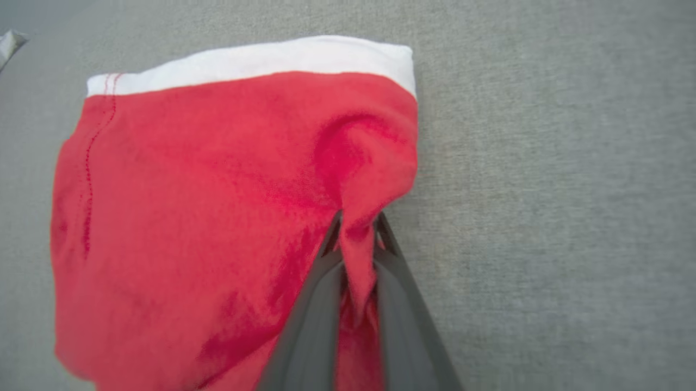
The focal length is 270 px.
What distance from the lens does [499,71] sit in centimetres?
12.3

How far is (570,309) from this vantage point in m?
0.099

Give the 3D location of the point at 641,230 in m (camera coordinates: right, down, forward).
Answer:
(0.113, 0.013, 0.097)

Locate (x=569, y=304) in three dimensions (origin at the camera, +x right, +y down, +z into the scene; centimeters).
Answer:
(8.5, 4.2, 9.9)

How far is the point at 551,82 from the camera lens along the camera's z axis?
0.116 metres

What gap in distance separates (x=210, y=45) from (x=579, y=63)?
210 millimetres

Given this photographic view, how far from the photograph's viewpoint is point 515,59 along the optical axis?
12.2 cm

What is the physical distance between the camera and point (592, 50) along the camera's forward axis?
11.5cm

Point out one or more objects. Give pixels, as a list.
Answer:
- red garment (207, 217)

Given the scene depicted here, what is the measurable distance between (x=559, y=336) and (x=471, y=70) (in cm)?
11.9

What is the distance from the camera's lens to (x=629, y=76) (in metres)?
0.109

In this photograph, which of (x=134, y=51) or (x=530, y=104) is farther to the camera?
(x=134, y=51)

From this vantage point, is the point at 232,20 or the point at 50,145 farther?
the point at 50,145

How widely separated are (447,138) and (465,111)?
1.5cm

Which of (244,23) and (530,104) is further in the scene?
(244,23)

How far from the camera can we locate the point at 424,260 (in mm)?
115

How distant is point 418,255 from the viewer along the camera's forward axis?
0.381ft

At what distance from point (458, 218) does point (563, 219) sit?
0.132 ft
